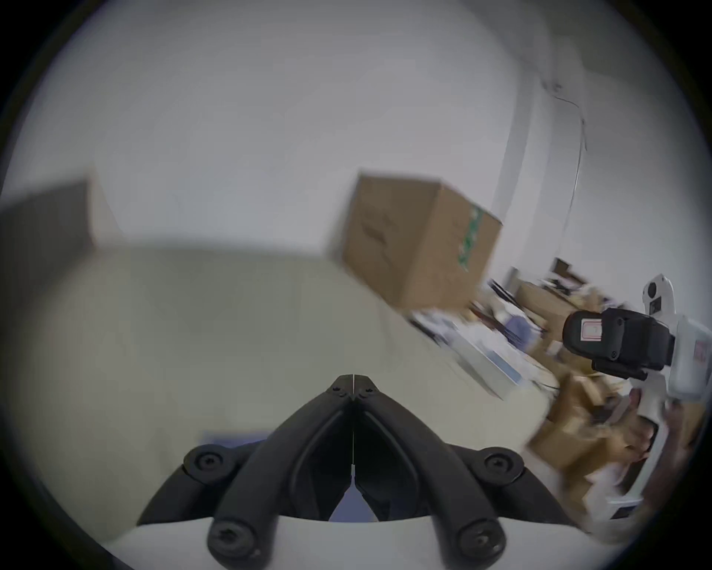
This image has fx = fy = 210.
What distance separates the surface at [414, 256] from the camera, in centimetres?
Around 79.7 cm.
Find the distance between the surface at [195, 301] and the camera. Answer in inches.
Estimated at 20.7 in.
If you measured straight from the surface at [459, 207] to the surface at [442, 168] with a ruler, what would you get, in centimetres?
Somewhere around 82.5 cm.
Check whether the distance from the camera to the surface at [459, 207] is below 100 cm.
yes
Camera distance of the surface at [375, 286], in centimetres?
Approximately 102.9 cm.
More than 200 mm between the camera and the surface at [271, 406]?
yes
